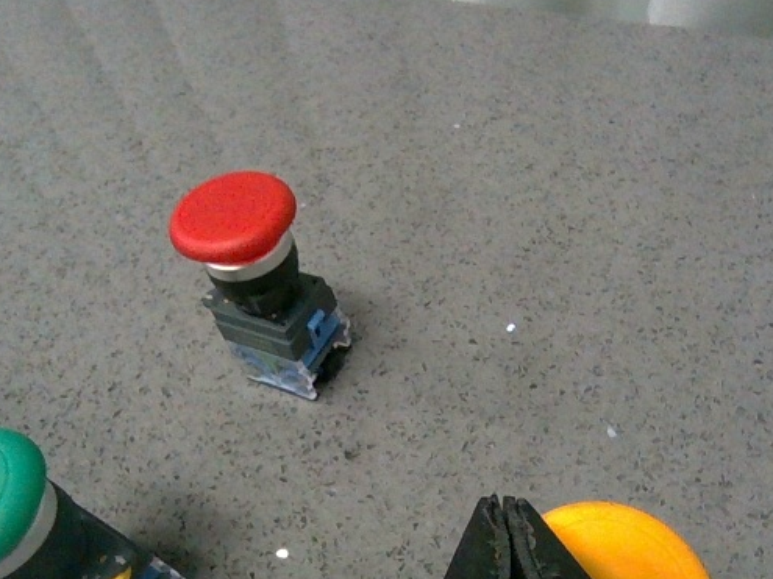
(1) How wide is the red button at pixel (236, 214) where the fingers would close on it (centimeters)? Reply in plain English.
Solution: A grasp on the red button at pixel (236, 214) requires a jaw opening of about 3.8 centimeters.
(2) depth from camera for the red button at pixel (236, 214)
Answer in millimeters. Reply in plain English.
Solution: Seen from the camera, the red button at pixel (236, 214) lies at a depth of 192 millimeters.
